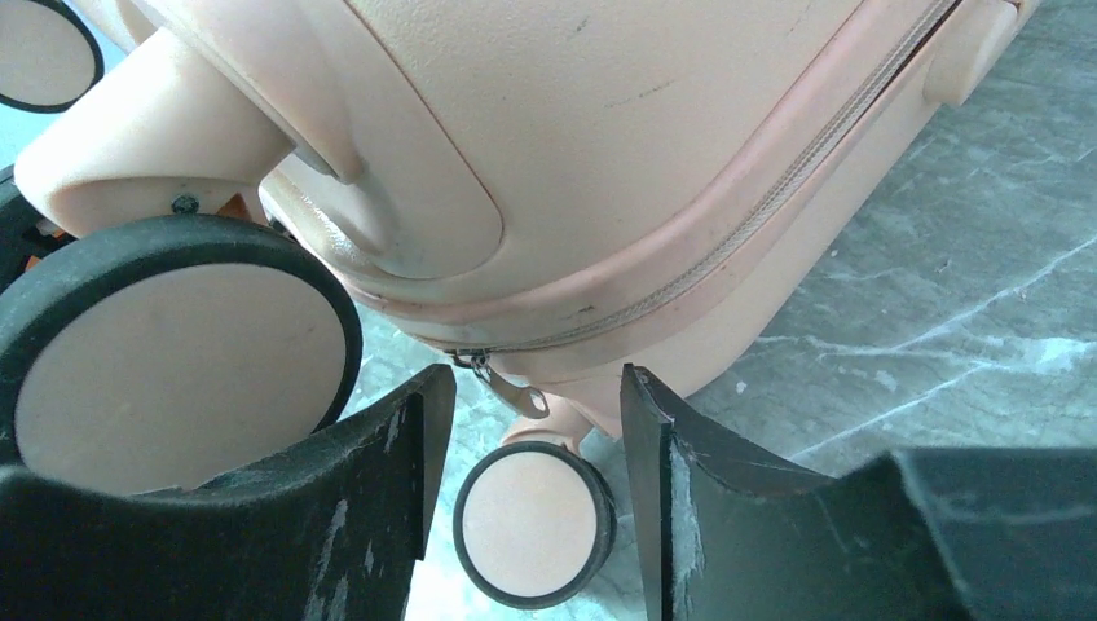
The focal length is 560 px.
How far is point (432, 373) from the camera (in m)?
0.132
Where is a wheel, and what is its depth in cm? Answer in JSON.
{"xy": [534, 520], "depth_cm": 18.8}
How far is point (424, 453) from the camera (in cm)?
11.7
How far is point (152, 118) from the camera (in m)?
0.098
